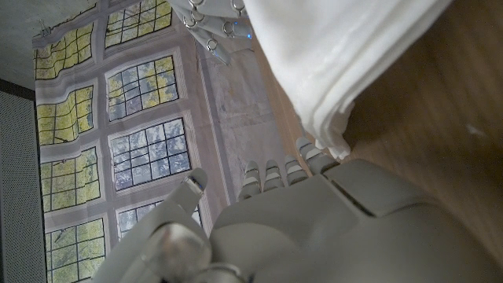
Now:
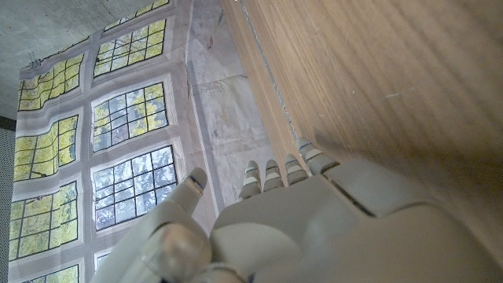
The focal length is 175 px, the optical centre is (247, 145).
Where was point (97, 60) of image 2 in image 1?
[107, 30]
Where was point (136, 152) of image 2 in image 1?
[149, 123]
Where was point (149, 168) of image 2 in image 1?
[162, 138]
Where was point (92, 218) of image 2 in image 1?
[112, 180]
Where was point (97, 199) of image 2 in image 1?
[115, 163]
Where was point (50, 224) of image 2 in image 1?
[75, 184]
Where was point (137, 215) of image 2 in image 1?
[152, 178]
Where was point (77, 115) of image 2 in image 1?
[92, 86]
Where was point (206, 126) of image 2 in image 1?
[214, 100]
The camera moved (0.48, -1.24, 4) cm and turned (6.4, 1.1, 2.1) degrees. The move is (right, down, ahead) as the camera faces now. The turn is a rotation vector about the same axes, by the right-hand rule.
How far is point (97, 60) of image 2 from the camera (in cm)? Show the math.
Same point in image 1: (107, 30)
Lens distortion: small, but non-square pixels can throw off triangulation
Depth by eye ≈ 70.0 cm
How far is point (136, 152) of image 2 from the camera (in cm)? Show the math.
Same point in image 1: (149, 123)
Lens distortion: small
Corrected for the turn = (149, 123) rotated by (-6.4, -1.1, -2.1) degrees = (145, 146)
Disparity in x = 145 − 136 = 9 px, too small to triangulate
Depth by eye ≈ 56.4 cm
